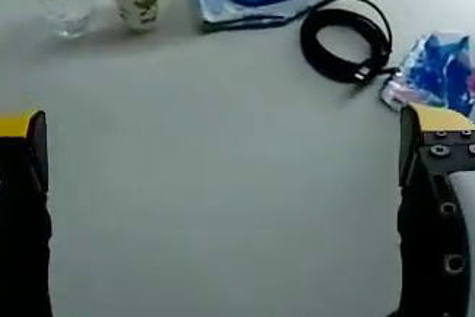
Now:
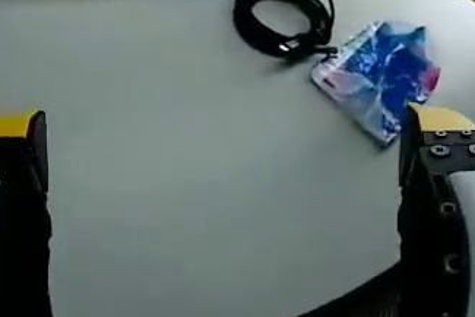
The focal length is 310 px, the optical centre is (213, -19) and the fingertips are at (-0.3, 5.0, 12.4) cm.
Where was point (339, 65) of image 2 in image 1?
[404, 83]
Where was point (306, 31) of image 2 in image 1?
[369, 54]
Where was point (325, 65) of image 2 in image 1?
[391, 84]
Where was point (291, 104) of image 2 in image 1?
[365, 128]
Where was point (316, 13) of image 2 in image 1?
[374, 36]
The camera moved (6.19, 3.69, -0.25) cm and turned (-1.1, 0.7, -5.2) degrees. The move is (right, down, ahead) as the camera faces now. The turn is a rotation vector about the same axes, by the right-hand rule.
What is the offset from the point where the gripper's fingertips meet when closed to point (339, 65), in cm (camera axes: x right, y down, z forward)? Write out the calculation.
In image 1: (404, 83)
Lens distortion: too large to triangulate
Estimated depth ≈ 27.5 cm
Right of the camera ≈ 12.2 cm
Down from the camera ≈ 8.1 cm
From the fingertips = (right, down, depth) - fingertips = (12.2, 8.1, 27.5) - (-0.3, 5.0, 12.4) = (12.5, 3.1, 15.1) cm
Between the fingers? no
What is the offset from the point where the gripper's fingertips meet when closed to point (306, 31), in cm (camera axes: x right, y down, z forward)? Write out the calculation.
In image 1: (369, 54)
Lens distortion: too large to triangulate
Estimated depth ≈ 31.4 cm
Right of the camera ≈ 9.7 cm
Down from the camera ≈ 5.2 cm
From the fingertips = (right, down, depth) - fingertips = (9.7, 5.2, 31.4) - (-0.3, 5.0, 12.4) = (10.0, 0.2, 19.0) cm
Between the fingers? no
